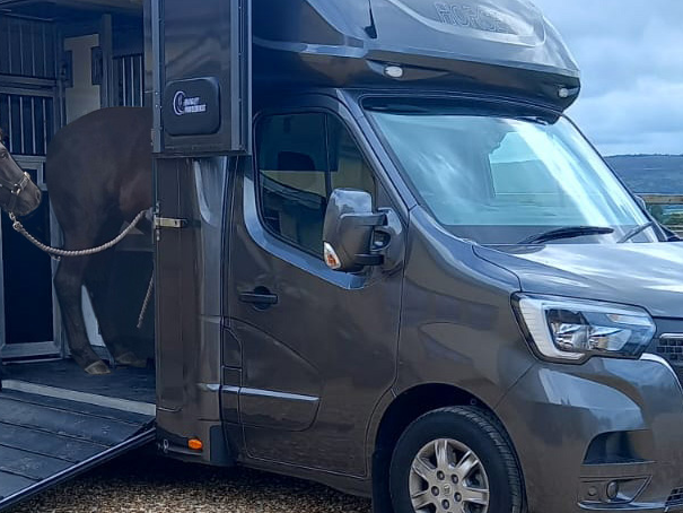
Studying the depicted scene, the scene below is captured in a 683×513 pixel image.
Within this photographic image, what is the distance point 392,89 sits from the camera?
17.7 ft

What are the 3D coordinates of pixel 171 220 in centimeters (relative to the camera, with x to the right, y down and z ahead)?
(-93, -19, 570)

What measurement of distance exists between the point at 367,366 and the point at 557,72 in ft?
7.08

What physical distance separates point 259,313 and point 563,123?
213cm

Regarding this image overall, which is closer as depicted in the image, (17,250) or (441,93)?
(441,93)

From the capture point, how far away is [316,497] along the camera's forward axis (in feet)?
19.6

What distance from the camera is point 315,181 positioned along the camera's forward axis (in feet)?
17.5

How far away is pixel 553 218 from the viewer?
531cm

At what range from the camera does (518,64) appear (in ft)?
18.9

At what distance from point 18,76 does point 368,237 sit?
177 inches

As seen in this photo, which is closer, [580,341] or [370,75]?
[580,341]

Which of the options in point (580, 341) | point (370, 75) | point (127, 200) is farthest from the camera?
point (127, 200)

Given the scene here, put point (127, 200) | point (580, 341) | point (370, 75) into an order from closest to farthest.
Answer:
point (580, 341) → point (370, 75) → point (127, 200)

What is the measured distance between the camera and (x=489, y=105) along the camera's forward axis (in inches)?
226

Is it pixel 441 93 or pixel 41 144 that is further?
pixel 41 144

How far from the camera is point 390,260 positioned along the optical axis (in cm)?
492

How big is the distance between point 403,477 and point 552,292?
1.14 meters

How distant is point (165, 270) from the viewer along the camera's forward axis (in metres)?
5.76

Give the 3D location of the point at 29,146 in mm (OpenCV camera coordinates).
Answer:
(-2494, -881, 8339)

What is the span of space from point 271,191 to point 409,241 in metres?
0.95

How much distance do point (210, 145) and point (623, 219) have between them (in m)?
2.21

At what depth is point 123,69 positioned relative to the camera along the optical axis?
27.3 feet

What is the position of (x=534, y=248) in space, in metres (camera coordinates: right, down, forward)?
(0.90, -0.04, 4.93)
